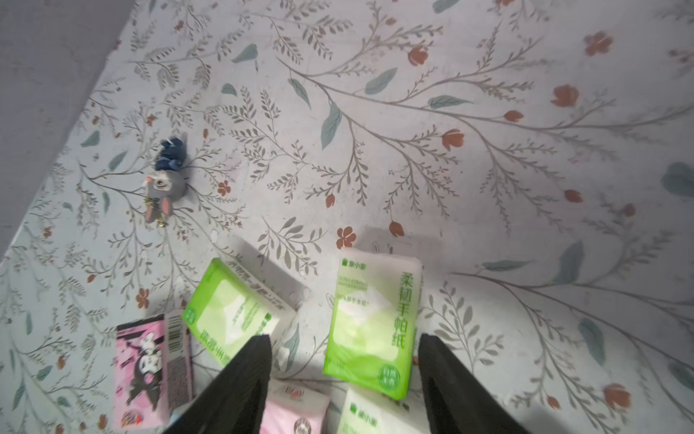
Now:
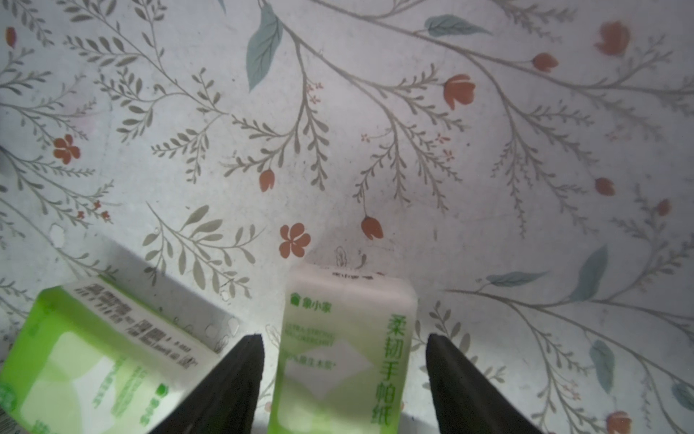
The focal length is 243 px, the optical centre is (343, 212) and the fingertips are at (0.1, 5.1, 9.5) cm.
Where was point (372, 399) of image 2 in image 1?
[391, 327]
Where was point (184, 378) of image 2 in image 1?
[279, 314]
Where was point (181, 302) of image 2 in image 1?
[276, 277]
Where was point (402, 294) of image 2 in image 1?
[411, 261]
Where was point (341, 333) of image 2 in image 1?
[372, 283]
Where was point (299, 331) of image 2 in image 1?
[346, 281]
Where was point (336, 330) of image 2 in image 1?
[369, 280]
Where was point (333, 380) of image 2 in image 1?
[367, 313]
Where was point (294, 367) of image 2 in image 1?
[343, 304]
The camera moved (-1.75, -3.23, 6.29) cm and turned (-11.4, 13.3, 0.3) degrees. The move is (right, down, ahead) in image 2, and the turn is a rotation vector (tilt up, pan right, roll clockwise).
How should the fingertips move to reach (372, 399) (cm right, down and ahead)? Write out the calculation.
In image 1: (391, 327)
Lens distortion: small
With the camera's turn undone = (391, 327) rotated by (11.4, -13.3, -0.3) degrees = (333, 271)
Disparity in y = 271 − 399 = -128 px
Pixels from centre = 271 − 212 = 59 px
Depth = (focal length × move down − pixels from centre × move ahead) ÷ disparity = (243 × (-3.23) − 59 × 6.29) ÷ (-128) = (-784.89 − 371.11) ÷ (-128) = -1156 ÷ (-128) = 9.0 cm
Right of the camera ≈ 1.1 cm
Down from the camera ≈ 6.5 cm
Offset = (right, down, depth) − fingertips = (1.1, 6.5, 9.0) − (0.1, 5.1, 9.5) = (1.0, 1.4, -0.5) cm
Between the fingers? maybe
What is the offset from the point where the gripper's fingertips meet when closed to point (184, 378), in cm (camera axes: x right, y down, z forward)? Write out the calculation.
In image 1: (279, 314)
Lens distortion: small
With the camera's turn undone = (279, 314) rotated by (11.4, -13.3, -0.3) degrees = (220, 268)
Disparity in y = 268 − 378 = -110 px
Pixels from centre = 268 − 212 = 56 px
Depth = (focal length × move down − pixels from centre × move ahead) ÷ disparity = (243 × (-3.23) − 56 × 6.29) ÷ (-110) = (-784.89 − 352.24) ÷ (-110) = -1137.13 ÷ (-110) = 10.3 cm
Right of the camera ≈ -6.7 cm
Down from the camera ≈ 6.5 cm
Offset = (right, down, depth) − fingertips = (-6.7, 6.5, 10.3) − (0.1, 5.1, 9.5) = (-6.8, 1.4, 0.8) cm
Between the fingers? no
